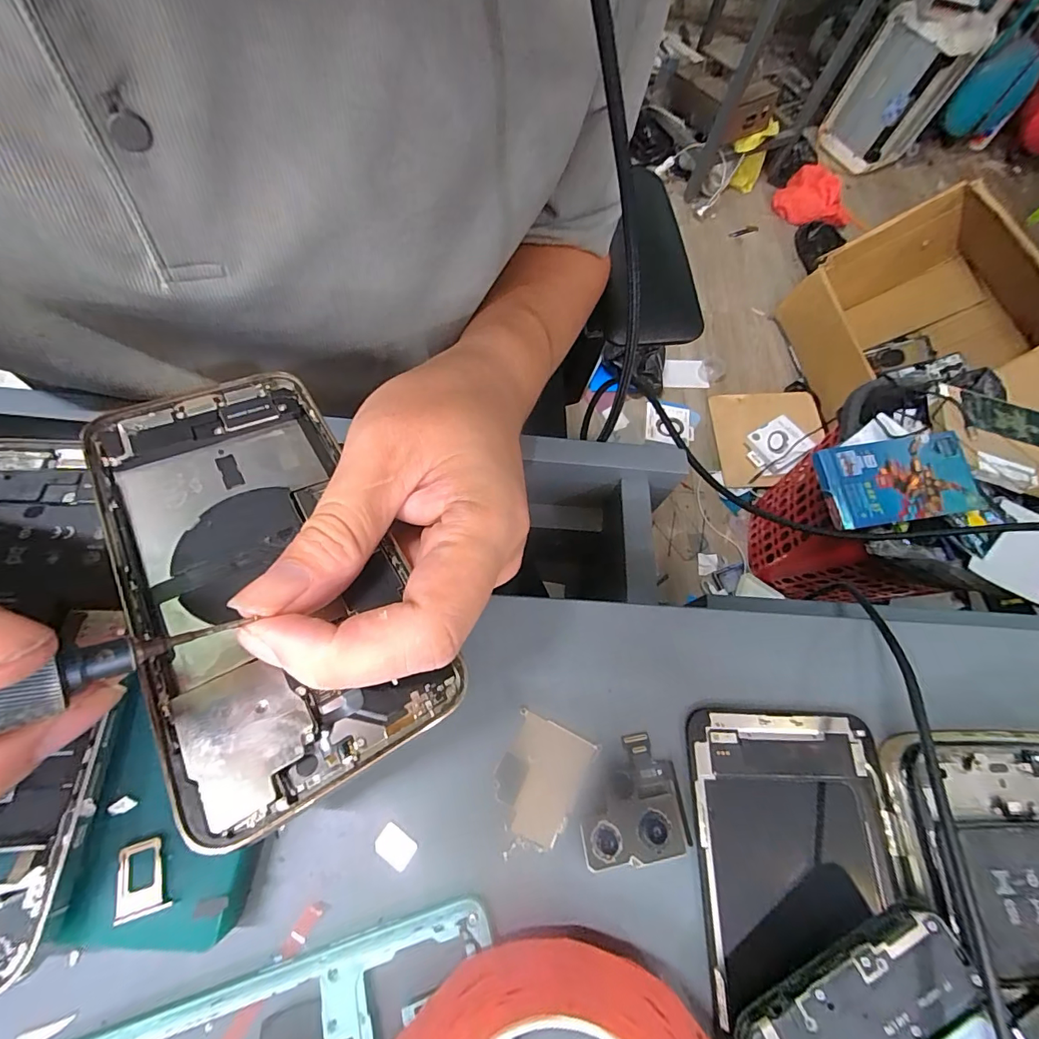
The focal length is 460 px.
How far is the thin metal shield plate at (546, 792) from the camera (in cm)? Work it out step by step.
Edge pixels: (560, 725), (505, 858)
Actual span: about 5.1 cm
Span in pixels = sqrt((560 - 505)^2 + (858 - 725)^2) = 144 px
Distance = focal length * actual span / span in pixels = 460 * 5.1 / 144 = 16.3 cm
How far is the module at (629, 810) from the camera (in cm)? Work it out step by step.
Edge pixels: (636, 733), (636, 866)
Actual span: about 4.7 cm
Span in pixels = 866 - 733 = 133 px
Distance = focal length * actual span / span in pixels = 460 * 4.7 / 133 = 16.3 cm
